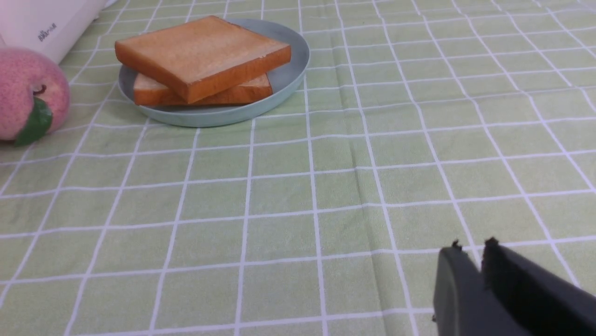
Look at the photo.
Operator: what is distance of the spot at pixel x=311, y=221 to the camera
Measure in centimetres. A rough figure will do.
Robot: about 28 centimetres
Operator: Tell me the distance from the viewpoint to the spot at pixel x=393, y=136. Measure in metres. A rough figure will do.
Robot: about 0.34 metres
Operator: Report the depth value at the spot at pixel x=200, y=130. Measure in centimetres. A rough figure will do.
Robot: about 37 centimetres
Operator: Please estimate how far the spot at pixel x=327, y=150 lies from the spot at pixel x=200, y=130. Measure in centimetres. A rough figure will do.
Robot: about 12 centimetres
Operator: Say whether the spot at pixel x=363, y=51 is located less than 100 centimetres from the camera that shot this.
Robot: yes
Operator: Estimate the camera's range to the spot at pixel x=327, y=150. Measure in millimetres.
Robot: about 337 millimetres
